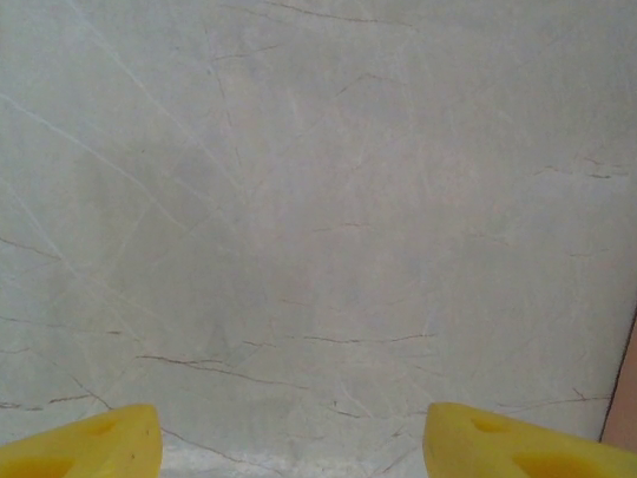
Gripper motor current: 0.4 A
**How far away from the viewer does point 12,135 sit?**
10.3 centimetres

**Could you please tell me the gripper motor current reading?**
It is 0.4 A.

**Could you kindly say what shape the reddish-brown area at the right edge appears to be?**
It appears as a narrow, slanted wedge that widens towards the bottom.

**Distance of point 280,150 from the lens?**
12.5 centimetres

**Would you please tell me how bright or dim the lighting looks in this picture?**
The lighting looks rather dim and muted.

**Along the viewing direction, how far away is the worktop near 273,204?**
12.6 centimetres

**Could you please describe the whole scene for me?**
A flat, greyish surface with a marble-like pattern of thin brown and pale veins fills most of the view. Two yellow gripper fingers reach in at the bottom corners, and a strip of reddish-brown shows at the right edge. No separate objects are lying on the surface.

